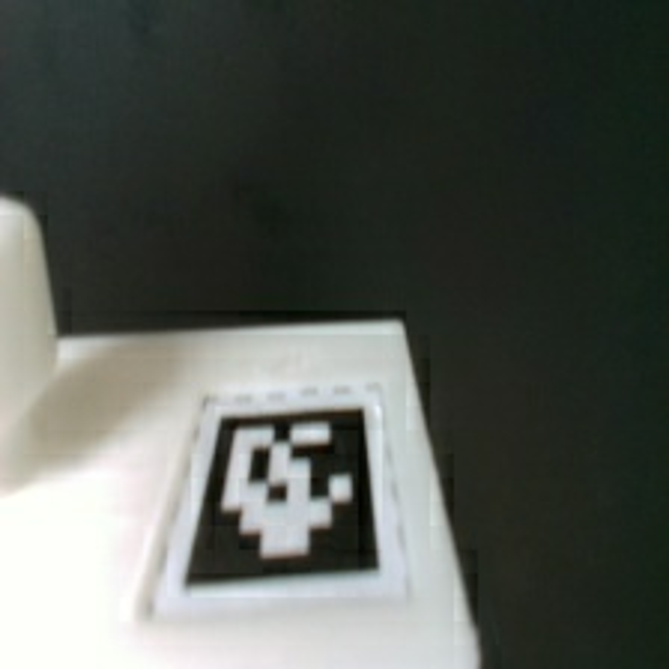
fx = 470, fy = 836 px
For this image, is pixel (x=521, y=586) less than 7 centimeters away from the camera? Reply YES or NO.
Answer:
NO
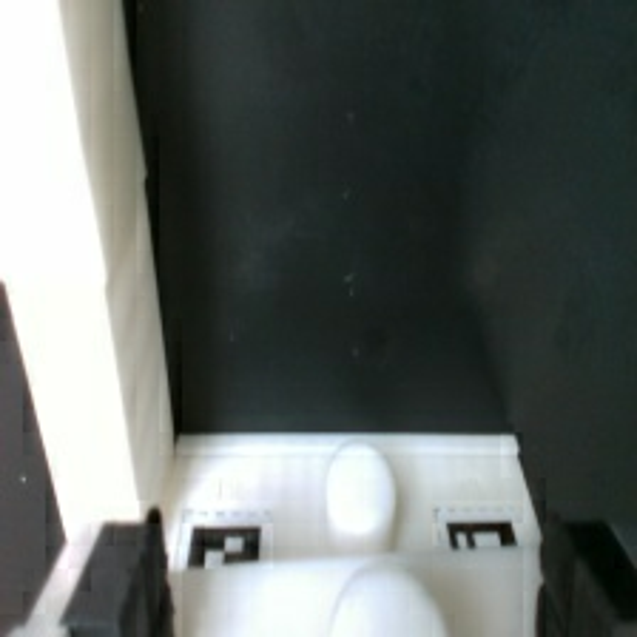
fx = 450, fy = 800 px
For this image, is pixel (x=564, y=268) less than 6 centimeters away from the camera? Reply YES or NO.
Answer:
NO
